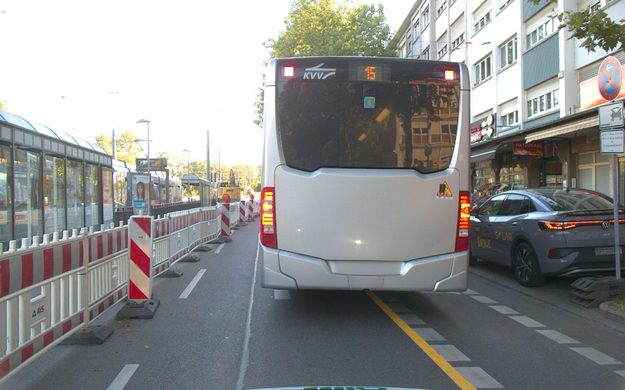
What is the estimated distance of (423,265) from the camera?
6083mm

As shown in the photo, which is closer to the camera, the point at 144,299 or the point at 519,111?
the point at 144,299

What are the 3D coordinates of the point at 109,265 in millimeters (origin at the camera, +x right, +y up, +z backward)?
(-2477, -835, -6262)

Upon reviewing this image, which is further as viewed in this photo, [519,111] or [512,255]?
[519,111]

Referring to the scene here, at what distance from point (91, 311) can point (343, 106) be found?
3.49 m

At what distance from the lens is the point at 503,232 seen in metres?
9.77

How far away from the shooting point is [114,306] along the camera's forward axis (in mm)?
6464

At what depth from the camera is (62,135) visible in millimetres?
12879

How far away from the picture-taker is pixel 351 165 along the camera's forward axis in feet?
20.0

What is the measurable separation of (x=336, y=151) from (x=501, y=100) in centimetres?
2204

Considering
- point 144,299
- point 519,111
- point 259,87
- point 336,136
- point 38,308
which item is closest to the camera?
point 38,308

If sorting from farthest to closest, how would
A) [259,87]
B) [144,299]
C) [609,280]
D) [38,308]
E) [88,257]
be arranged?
[259,87], [609,280], [144,299], [88,257], [38,308]

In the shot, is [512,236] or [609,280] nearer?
[609,280]

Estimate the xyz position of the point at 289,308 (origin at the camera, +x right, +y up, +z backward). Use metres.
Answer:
(-0.32, -1.27, -5.99)

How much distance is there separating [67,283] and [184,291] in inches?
131

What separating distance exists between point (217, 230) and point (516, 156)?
14710mm

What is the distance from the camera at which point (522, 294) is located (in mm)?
8370

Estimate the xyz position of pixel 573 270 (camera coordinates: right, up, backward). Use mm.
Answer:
(3930, -1156, -8083)

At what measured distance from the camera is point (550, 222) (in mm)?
8319

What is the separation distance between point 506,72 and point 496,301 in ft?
65.8

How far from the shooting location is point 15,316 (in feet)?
12.9

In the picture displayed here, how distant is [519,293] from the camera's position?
330 inches

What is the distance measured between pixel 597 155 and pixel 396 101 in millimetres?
14950
